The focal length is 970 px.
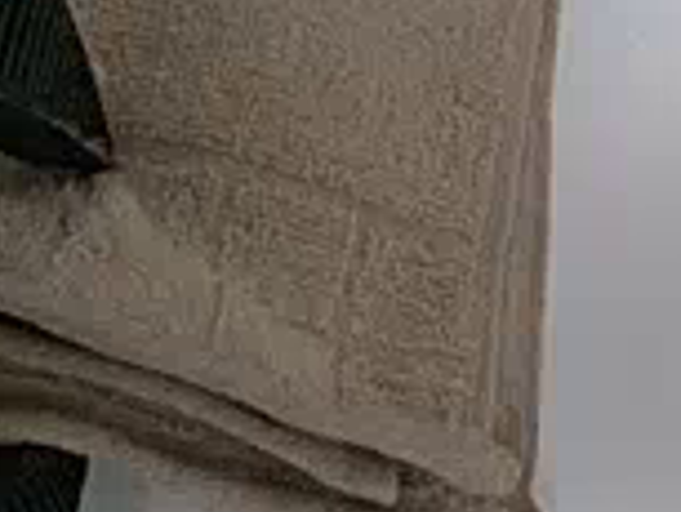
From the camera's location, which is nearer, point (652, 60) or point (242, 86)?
point (242, 86)

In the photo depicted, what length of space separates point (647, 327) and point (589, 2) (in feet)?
0.300

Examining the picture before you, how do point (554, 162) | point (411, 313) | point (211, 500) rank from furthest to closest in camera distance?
point (554, 162) > point (411, 313) > point (211, 500)

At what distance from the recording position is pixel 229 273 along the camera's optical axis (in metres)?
0.201

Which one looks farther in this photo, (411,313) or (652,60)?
(652,60)

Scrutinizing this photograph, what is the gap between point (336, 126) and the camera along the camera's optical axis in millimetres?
225

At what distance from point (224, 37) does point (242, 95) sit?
14 mm

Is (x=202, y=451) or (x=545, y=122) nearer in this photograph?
(x=202, y=451)

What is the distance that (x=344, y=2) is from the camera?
0.772ft

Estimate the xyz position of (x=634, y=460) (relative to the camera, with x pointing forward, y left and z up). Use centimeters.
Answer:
(23.1, -7.3, -5.1)

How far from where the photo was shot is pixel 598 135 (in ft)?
0.831

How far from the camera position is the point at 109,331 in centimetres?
18.4

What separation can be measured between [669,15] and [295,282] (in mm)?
144

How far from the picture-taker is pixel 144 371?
0.192m

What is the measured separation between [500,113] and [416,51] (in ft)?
0.085

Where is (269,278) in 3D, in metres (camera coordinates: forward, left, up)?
(0.206, 0.014, -0.005)

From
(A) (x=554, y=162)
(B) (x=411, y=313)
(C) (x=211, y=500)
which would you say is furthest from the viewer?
(A) (x=554, y=162)

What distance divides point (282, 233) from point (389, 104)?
1.74 inches

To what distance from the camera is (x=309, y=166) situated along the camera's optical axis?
8.65 inches

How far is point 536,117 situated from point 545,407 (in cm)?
7.4

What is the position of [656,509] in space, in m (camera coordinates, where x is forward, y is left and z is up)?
(0.230, -0.078, -0.063)

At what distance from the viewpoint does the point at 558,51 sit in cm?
25.5

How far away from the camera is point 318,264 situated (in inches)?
8.34
